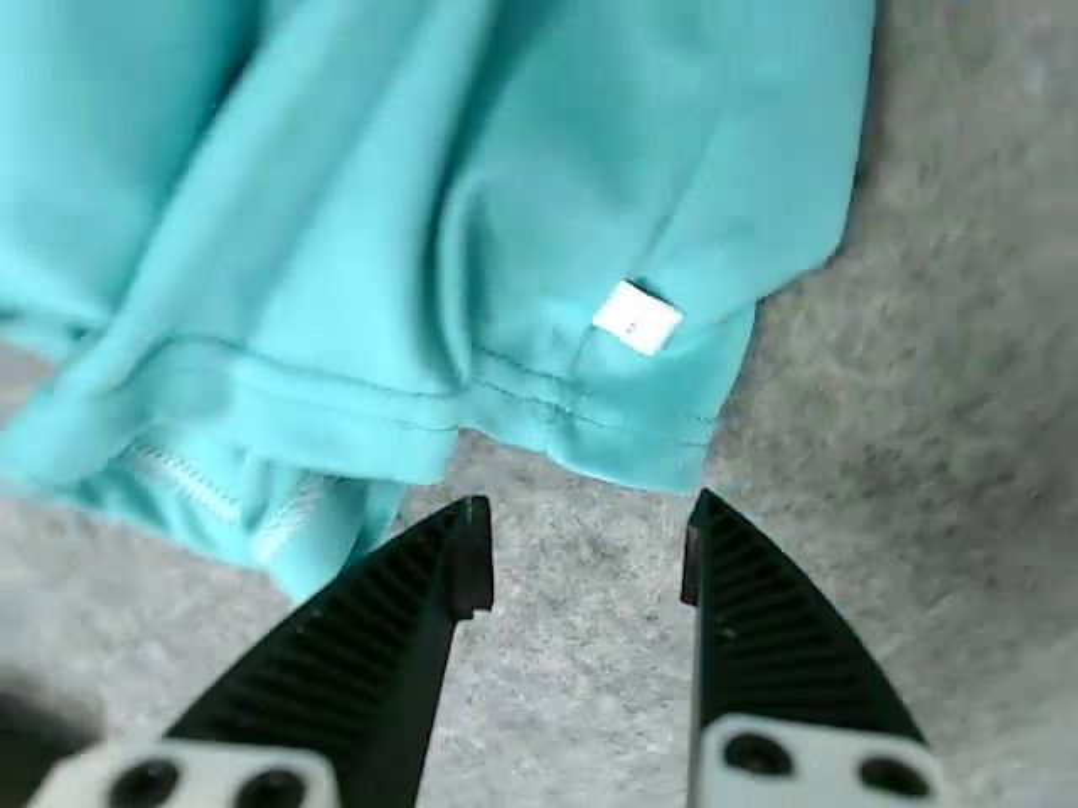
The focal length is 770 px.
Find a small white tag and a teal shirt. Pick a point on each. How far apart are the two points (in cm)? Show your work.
Small white tag: pixel (635, 318), depth ≈ 16.6 cm
Teal shirt: pixel (421, 202), depth ≈ 14.4 cm
Difference in the image plane ≈ 4.8 cm
Depth difference = 16.6 - 14.4 = 2.2 cm
Distance = sqrt(difference in the image plane^2 + depth difference^2) = sqrt(4.8^2 + 2.2^2) = 5.3 cm
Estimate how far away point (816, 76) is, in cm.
15.0
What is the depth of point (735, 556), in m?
0.111
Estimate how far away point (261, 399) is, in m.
0.155
